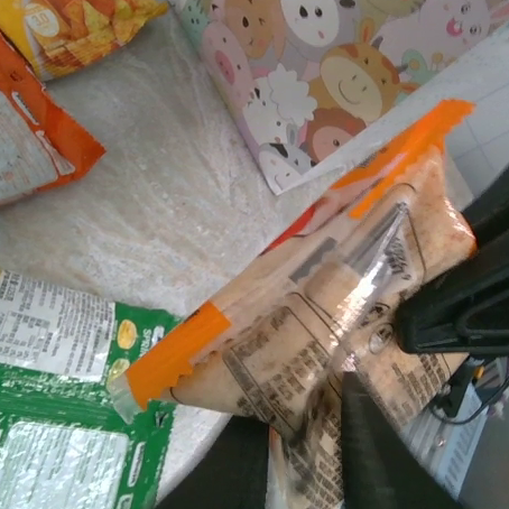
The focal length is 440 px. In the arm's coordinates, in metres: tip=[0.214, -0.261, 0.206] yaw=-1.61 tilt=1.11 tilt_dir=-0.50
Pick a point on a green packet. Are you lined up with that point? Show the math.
Green packet: at (36, 436)
Spot straight below the gripper: (306, 396)
Error right in the image ≈ -0.015 m
Error up in the image ≈ -0.004 m
Image right, in the arm's axes = (cos(yaw), sin(yaw)) = (cos(-1.61), sin(-1.61)) = (-0.039, -0.999)
Image up, in the arm's axes = (-sin(yaw), cos(yaw)) = (0.999, -0.039)
Move = error right × image right + error up × image up = -0.015 × (-0.039, -0.999) + (-0.004) × (0.999, -0.039) = (-0.003, 0.015) m
Target = tip + move = (0.214, -0.261) + (-0.003, 0.015) = (0.211, -0.246) m
Distance to move = √((-0.003)² + 0.015²) = 0.015 m
Lined up (within 0.02 m)? 0.015 < 0.02, so yes
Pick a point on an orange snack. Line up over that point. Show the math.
Orange snack: at (14, 145)
Spot straight below the gripper: (306, 396)
Error right in the image ≈ -0.060 m
Error up in the image ≈ 0.143 m
Image right, in the arm's axes = (cos(yaw), sin(yaw)) = (cos(-1.61), sin(-1.61)) = (-0.039, -0.999)
Image up, in the arm's axes = (-sin(yaw), cos(yaw)) = (0.999, -0.039)
Move = error right × image right + error up × image up = -0.060 × (-0.039, -0.999) + 0.143 × (0.999, -0.039) = (0.145, 0.054) m
Target = tip + move = (0.214, -0.261) + (0.145, 0.054) = (0.359, -0.207) m
Distance to move = √(0.145² + 0.054²) = 0.155 m
Lined up before moving (within 0.02 m)? 0.155 ≥ 0.02, so no
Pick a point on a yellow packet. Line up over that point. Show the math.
Yellow packet: at (63, 19)
Spot straight below the gripper: (306, 396)
Error right in the image ≈ -0.057 m
Error up in the image ≈ 0.247 m
Image right, in the arm's axes = (cos(yaw), sin(yaw)) = (cos(-1.61), sin(-1.61)) = (-0.039, -0.999)
Image up, in the arm's axes = (-sin(yaw), cos(yaw)) = (0.999, -0.039)
Move = error right × image right + error up × image up = -0.057 × (-0.039, -0.999) + 0.247 × (0.999, -0.039) = (0.249, 0.047) m
Target = tip + move = (0.214, -0.261) + (0.249, 0.047) = (0.463, -0.214) m
Distance to move = √(0.249² + 0.047²) = 0.253 m
Lined up before moving (within 0.02 m)? 0.253 ≥ 0.02, so no
